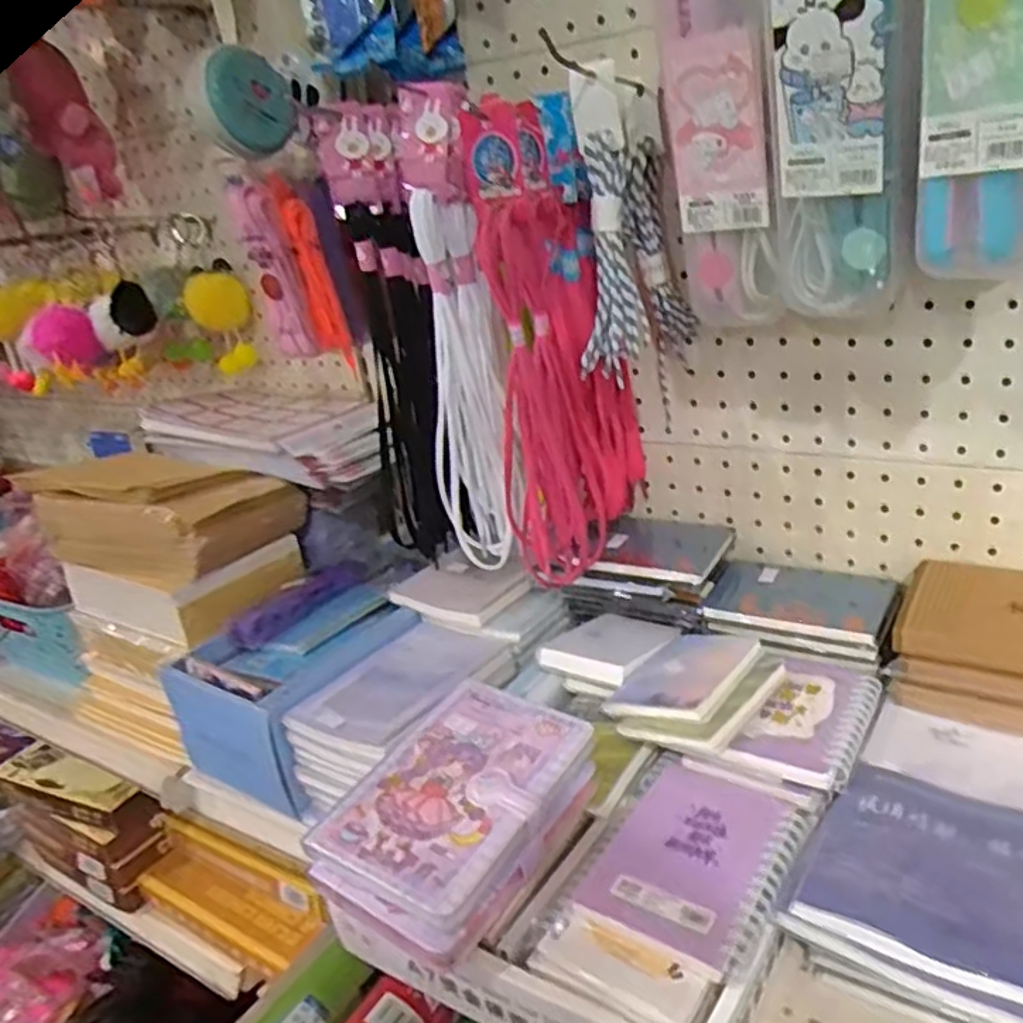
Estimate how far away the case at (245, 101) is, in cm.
61.3
